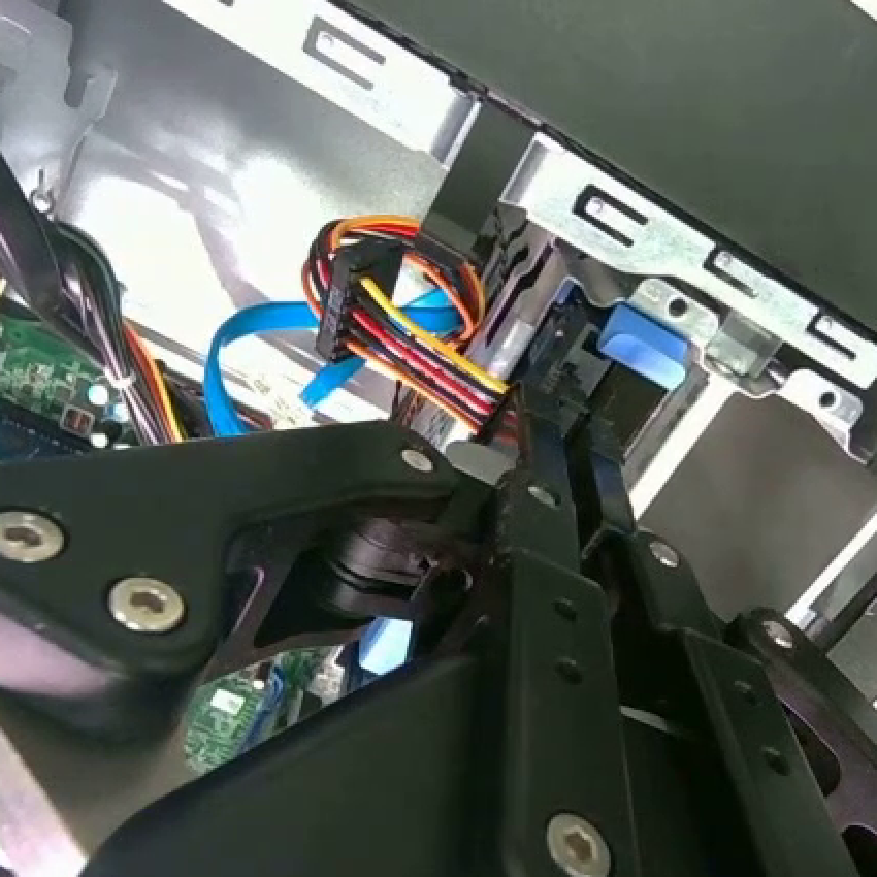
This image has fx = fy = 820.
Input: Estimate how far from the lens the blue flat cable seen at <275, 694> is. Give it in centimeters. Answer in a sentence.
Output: Seen from the camera, the blue flat cable seen at <275, 694> lies at a depth of 36.1 centimetres.
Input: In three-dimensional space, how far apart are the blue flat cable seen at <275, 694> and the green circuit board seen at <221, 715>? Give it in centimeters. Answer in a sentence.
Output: The actual distance between the blue flat cable seen at <275, 694> and the green circuit board seen at <221, 715> is close to 4.0 centimetres.
